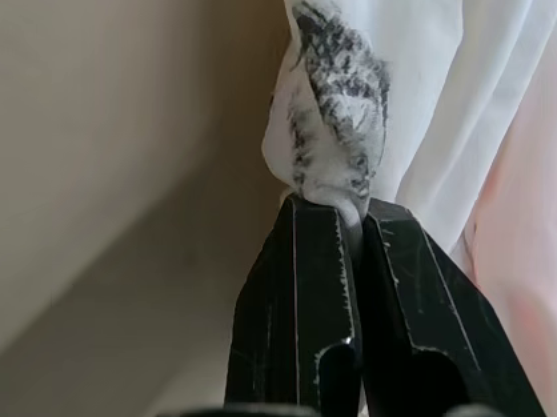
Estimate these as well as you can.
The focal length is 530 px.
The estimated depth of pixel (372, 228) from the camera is 7.4 cm.
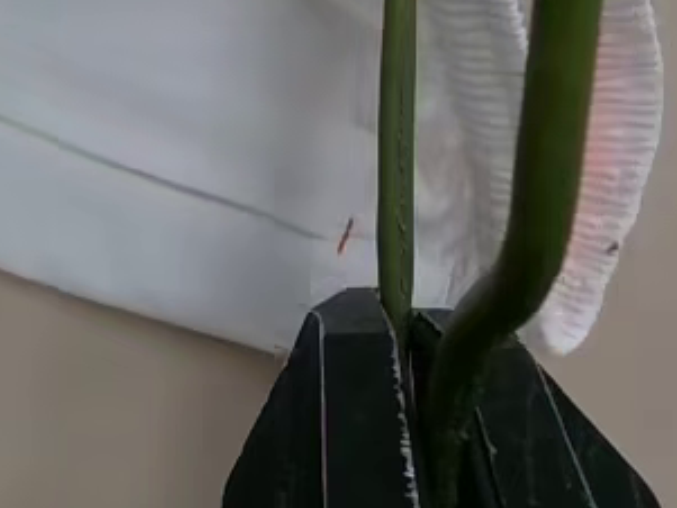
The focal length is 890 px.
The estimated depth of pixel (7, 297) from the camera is 15.8 cm.
